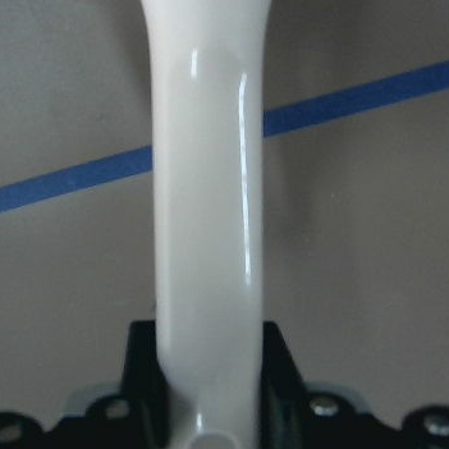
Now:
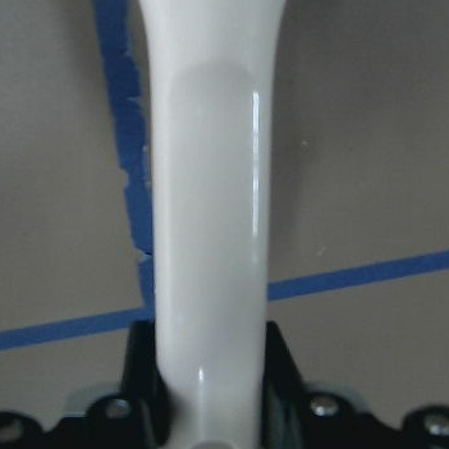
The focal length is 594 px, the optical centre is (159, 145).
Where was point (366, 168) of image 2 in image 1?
out of view
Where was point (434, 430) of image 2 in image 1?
on the gripper
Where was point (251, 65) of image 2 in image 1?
moved
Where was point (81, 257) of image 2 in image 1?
out of view
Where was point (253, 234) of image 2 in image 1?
moved
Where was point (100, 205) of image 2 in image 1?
out of view
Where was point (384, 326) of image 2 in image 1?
out of view
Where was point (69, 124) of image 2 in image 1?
out of view
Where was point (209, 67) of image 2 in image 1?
moved
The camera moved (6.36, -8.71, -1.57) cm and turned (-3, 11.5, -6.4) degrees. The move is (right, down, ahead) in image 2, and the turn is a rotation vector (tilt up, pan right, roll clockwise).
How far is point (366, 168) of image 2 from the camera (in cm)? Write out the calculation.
Match in image 1: out of view, so can't triangulate
Depth ~ 19.6 cm
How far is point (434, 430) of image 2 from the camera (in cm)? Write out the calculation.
Match in image 1: it moves with the camera, so can't triangulate
Depth ~ 10.3 cm
